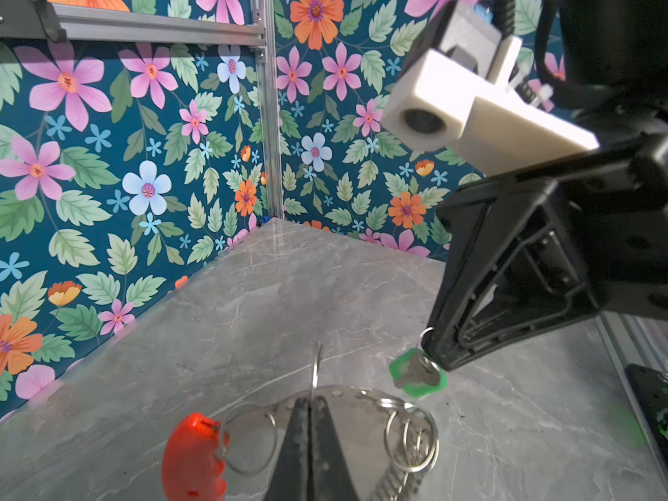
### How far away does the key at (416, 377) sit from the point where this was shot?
0.137 metres

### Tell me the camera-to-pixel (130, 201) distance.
0.440 metres

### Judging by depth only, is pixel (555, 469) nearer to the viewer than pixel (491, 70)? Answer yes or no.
no

